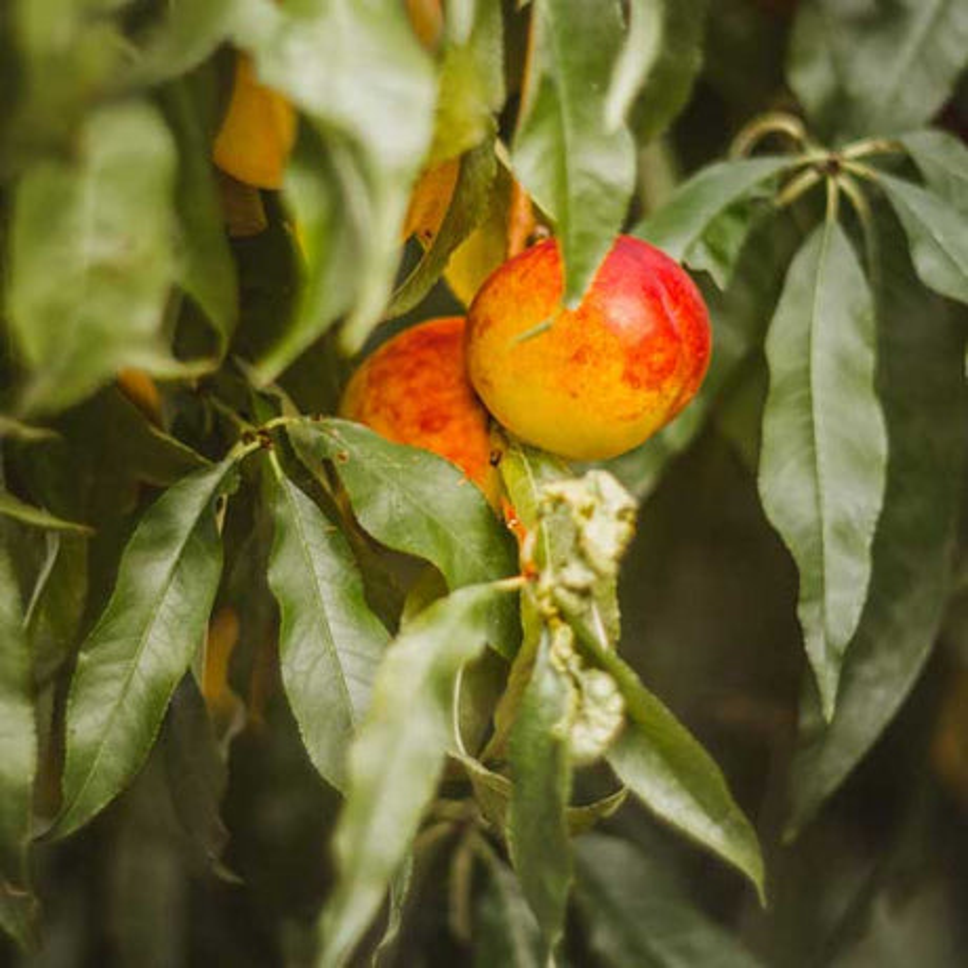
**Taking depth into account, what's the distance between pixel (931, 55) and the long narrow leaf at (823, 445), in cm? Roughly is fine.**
17

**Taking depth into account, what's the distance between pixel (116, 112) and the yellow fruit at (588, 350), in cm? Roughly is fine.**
16

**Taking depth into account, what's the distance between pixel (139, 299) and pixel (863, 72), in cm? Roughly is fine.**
34

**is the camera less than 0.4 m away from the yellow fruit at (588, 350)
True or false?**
False.

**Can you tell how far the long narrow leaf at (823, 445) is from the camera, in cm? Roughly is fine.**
60

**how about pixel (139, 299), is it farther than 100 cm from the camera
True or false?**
False.

